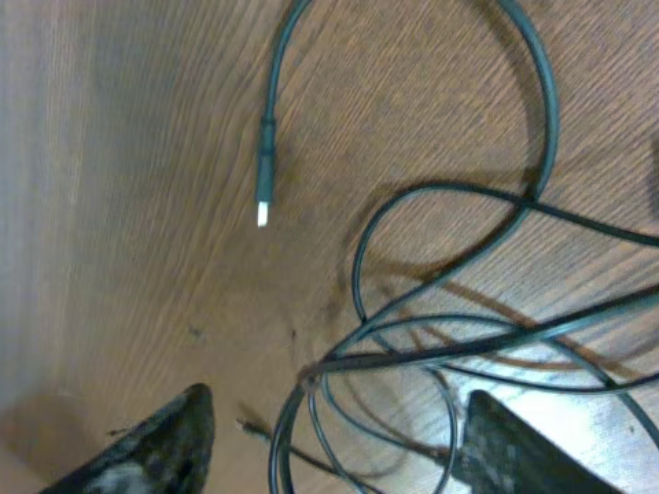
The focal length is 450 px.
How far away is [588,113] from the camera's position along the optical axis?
0.14 metres

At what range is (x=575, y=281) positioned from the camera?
169 mm

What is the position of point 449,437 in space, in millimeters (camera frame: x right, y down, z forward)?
(67, 105, 244)

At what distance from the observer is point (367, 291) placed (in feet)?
0.72

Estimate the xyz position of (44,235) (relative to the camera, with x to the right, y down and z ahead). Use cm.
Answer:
(-21.4, -0.9, 33.9)

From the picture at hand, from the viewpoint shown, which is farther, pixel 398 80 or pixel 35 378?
pixel 35 378

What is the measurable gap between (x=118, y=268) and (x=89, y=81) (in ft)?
0.42

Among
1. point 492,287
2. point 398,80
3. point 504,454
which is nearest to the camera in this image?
point 504,454

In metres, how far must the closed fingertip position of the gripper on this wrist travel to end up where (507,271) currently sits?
0.11

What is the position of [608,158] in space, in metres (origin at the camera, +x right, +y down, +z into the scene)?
(0.092, -0.029, 0.143)

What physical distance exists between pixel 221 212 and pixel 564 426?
200 mm

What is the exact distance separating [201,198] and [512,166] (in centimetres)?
15.9

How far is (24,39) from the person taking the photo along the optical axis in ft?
0.80

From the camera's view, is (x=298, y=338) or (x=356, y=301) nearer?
(x=356, y=301)

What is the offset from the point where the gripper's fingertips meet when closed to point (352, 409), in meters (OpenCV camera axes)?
(0.012, 0.065, 0.177)

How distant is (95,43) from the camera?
222 mm

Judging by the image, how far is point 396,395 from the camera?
24.8cm

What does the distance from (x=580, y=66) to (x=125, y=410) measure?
1.505 ft

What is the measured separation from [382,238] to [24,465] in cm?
82.1

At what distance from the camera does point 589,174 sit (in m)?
0.15

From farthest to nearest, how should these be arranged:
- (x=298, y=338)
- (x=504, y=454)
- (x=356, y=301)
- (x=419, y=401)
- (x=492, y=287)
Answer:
(x=298, y=338)
(x=419, y=401)
(x=356, y=301)
(x=492, y=287)
(x=504, y=454)

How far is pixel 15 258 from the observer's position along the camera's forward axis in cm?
38.0

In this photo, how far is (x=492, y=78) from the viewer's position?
14.8 centimetres

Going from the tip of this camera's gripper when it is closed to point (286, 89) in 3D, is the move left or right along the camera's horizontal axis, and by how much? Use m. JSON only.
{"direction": "left", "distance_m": 0.020}

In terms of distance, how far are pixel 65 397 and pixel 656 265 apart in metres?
0.55

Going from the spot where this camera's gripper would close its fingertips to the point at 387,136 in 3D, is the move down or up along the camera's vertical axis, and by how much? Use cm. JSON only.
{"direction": "up", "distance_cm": 7.8}

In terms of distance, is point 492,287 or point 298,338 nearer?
point 492,287
